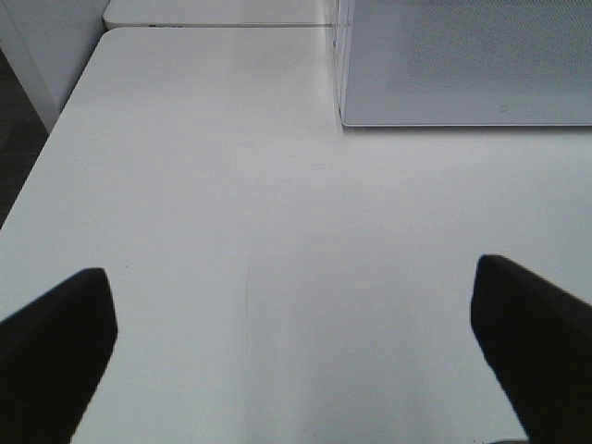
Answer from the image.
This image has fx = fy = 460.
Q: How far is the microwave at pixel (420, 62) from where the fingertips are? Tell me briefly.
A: 40.0 cm away.
